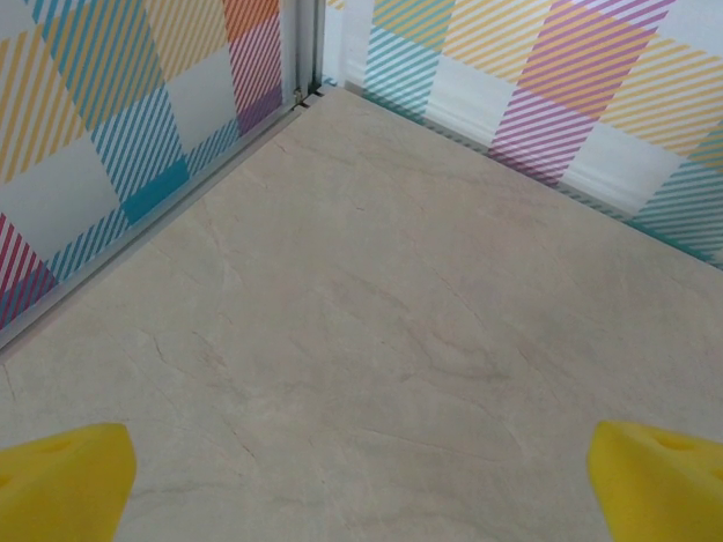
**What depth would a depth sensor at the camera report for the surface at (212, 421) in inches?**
12.7 inches

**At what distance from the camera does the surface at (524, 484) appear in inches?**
12.7 inches

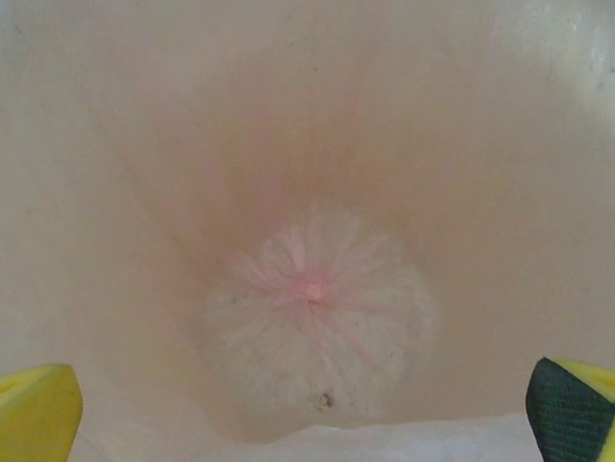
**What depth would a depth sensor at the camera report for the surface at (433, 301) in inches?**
15.8 inches

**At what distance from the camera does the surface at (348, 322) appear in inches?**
15.9 inches

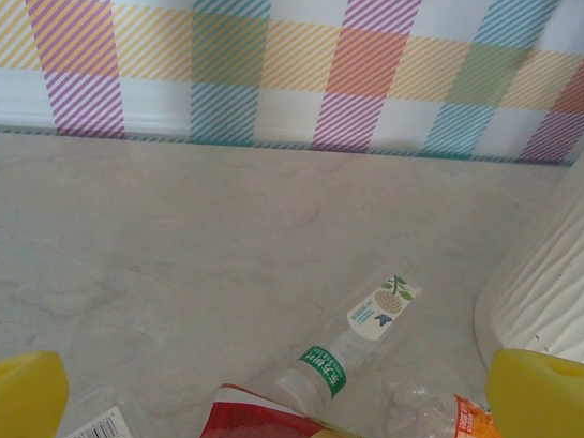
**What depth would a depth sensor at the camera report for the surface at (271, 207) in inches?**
19.9 inches

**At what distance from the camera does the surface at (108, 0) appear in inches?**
17.3 inches

